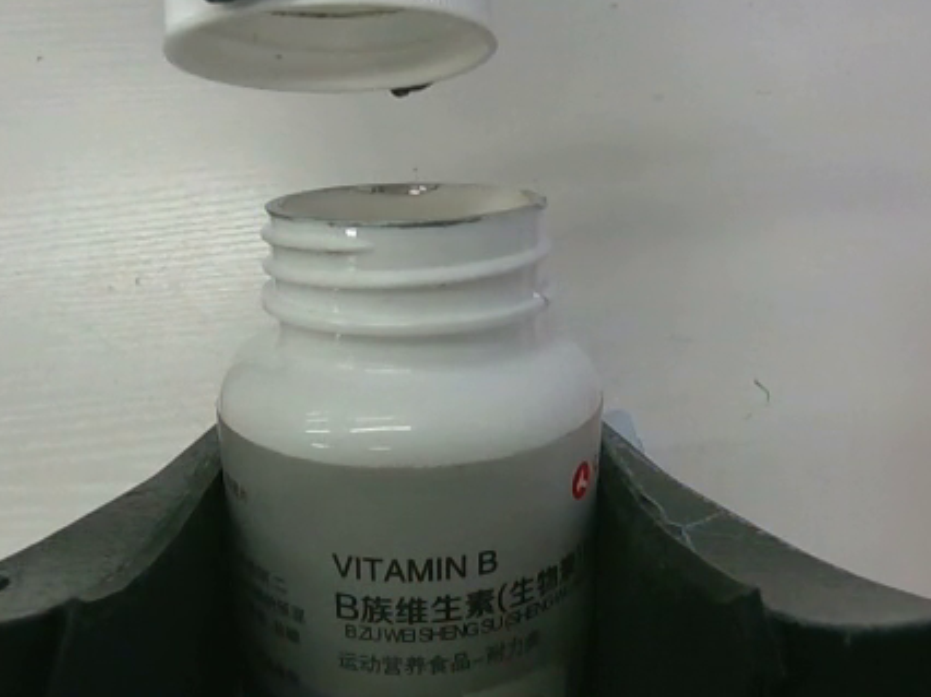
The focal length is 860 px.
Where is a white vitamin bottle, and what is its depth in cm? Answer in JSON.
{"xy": [411, 422], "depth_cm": 9.0}
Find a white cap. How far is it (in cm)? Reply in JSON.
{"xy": [387, 3], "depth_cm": 8.5}
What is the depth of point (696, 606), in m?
0.075
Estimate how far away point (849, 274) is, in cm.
33.7
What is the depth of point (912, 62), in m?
0.354
